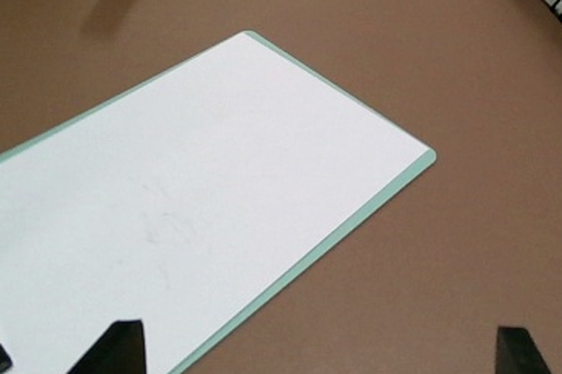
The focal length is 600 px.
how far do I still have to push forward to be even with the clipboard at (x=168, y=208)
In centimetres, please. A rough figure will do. about 23cm
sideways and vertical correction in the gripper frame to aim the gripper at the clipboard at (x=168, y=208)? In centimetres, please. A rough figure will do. 12cm left; 2cm down
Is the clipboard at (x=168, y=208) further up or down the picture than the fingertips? up
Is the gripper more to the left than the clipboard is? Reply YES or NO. NO
